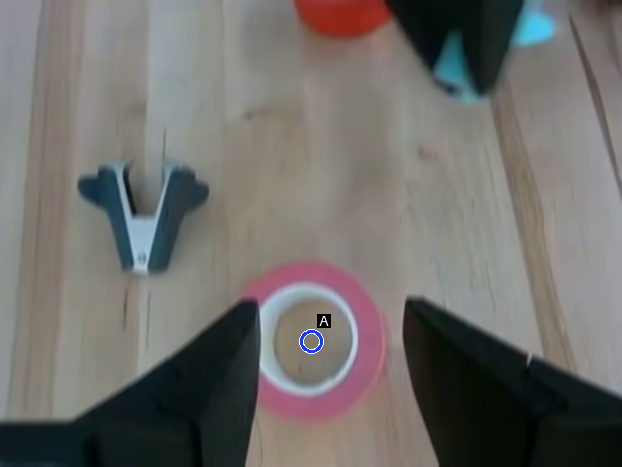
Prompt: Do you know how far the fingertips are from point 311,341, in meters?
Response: 0.102 metres

